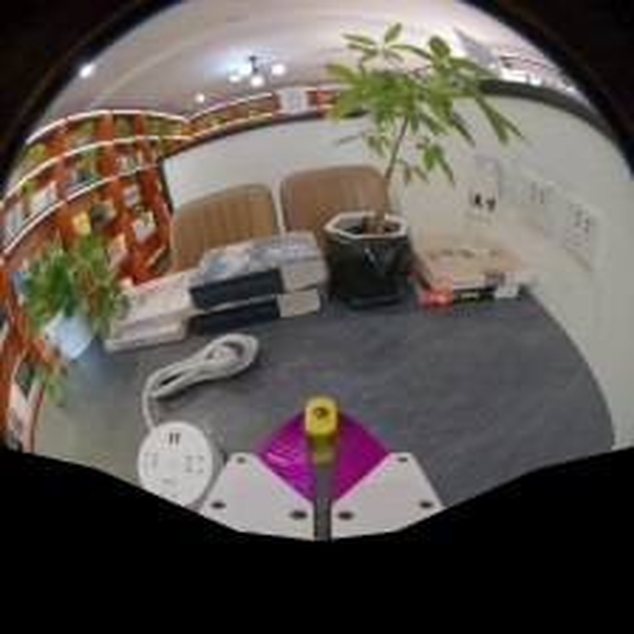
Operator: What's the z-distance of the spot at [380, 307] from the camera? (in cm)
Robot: roughly 37.2 cm
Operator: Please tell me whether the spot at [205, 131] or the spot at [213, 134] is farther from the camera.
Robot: the spot at [205, 131]
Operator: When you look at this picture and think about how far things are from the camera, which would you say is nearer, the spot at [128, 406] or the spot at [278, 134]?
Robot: the spot at [128, 406]
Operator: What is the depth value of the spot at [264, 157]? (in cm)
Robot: roughly 111.4 cm
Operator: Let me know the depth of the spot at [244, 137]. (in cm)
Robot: roughly 102.3 cm
